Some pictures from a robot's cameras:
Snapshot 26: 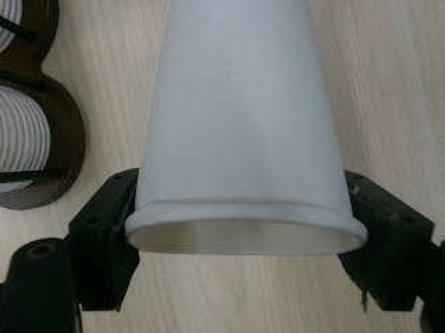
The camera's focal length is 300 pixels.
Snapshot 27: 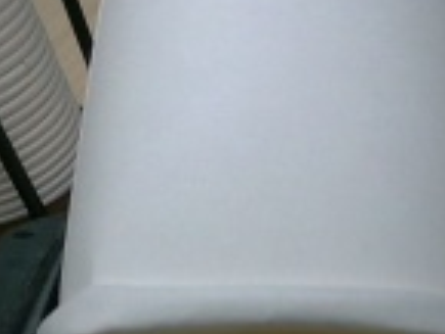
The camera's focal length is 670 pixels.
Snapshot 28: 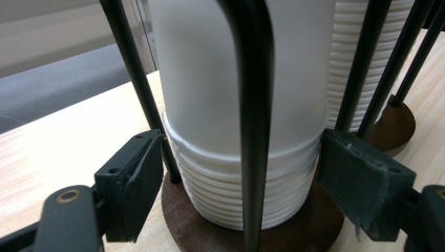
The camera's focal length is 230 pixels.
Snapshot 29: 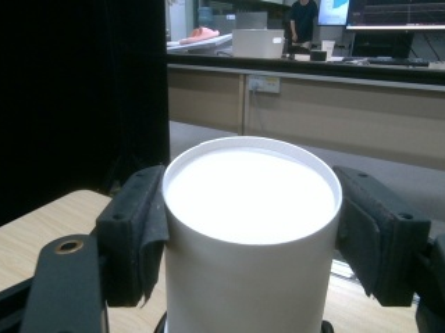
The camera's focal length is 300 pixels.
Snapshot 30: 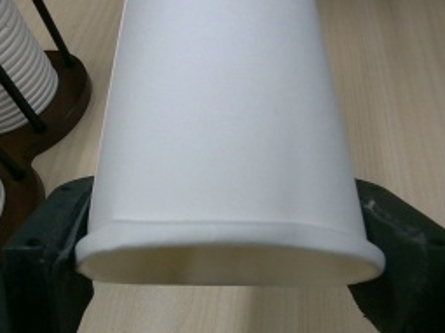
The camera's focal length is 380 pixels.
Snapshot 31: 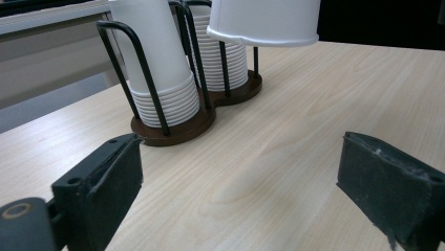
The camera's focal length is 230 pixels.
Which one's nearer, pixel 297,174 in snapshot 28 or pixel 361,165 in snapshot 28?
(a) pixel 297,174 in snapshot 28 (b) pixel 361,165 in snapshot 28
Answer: b
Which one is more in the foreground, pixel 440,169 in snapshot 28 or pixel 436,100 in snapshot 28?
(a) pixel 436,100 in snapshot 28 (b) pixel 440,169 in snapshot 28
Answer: b
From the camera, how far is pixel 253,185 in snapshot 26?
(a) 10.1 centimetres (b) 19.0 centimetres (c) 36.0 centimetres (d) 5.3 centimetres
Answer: d
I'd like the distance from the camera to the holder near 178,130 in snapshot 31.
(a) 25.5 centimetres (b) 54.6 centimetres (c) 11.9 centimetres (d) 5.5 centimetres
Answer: a
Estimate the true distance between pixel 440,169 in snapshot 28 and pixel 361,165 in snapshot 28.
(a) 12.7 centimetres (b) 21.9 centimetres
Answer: a
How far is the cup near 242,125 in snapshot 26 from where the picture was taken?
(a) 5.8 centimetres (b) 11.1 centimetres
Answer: a
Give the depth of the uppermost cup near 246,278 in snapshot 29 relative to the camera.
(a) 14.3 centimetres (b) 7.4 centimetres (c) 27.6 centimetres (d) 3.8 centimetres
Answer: b
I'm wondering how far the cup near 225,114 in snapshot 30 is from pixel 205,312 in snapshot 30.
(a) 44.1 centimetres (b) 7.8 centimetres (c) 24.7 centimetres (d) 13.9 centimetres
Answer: d
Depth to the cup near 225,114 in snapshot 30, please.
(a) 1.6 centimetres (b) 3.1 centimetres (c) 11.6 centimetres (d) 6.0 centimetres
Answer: d
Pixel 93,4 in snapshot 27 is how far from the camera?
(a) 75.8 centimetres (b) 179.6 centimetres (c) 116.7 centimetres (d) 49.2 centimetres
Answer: d
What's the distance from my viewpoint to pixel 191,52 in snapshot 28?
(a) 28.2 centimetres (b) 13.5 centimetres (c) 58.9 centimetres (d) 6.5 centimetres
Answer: d
